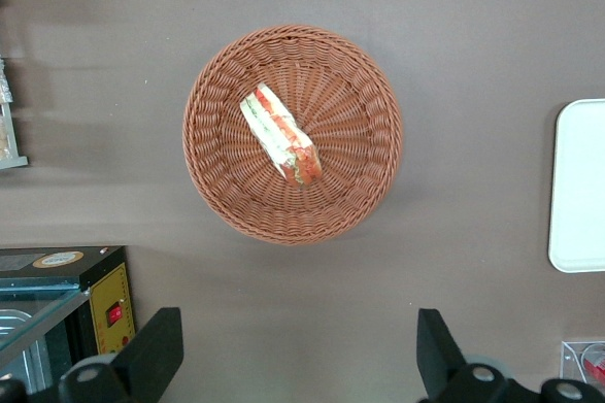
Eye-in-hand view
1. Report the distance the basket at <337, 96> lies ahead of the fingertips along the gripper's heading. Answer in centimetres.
About 42.5 centimetres, forward only.
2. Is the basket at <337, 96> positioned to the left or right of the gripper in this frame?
Right.
